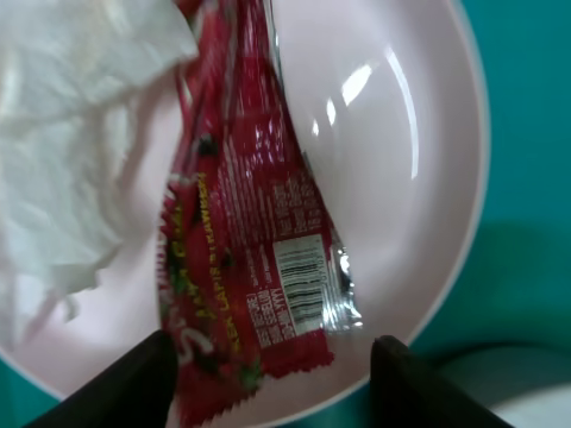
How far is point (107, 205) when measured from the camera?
0.11 metres

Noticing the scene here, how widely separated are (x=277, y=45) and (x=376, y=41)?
1.30 inches

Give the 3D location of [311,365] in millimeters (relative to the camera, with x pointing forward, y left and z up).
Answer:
(131, -9, -52)

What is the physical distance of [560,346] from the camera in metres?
0.15

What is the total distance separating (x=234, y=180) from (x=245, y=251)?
0.02 metres

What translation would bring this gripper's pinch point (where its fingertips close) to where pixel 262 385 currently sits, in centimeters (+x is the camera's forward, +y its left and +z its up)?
(2.8, 0.4, -2.1)

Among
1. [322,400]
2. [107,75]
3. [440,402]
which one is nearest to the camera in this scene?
[440,402]

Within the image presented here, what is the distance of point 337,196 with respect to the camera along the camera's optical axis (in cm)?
14.0

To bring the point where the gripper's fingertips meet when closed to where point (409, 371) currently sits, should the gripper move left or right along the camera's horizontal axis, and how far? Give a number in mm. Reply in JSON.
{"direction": "right", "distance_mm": 27}

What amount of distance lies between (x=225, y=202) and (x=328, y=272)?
45mm

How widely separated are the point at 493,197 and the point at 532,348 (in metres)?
0.06

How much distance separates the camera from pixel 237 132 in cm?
12.0

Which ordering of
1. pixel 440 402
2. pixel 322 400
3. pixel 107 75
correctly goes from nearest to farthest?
pixel 440 402, pixel 107 75, pixel 322 400

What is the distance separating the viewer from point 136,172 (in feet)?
0.47

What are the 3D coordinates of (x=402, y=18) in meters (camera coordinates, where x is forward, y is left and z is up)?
(0.122, -0.037, 0.062)

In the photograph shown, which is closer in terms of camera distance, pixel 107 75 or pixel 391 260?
pixel 107 75

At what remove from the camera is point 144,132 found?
5.55 inches

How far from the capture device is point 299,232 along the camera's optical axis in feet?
0.44

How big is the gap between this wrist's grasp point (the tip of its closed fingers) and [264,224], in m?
0.05

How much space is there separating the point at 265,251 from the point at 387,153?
0.05 meters

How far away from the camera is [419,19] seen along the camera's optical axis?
12.0cm

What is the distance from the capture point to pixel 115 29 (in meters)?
0.11

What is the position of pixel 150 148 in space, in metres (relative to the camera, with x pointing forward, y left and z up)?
(0.142, 0.050, 0.024)

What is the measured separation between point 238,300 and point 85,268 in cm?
4.8

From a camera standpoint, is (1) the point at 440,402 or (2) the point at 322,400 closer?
(1) the point at 440,402

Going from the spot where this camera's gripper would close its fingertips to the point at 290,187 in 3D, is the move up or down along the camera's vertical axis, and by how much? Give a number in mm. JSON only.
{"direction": "up", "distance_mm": 43}
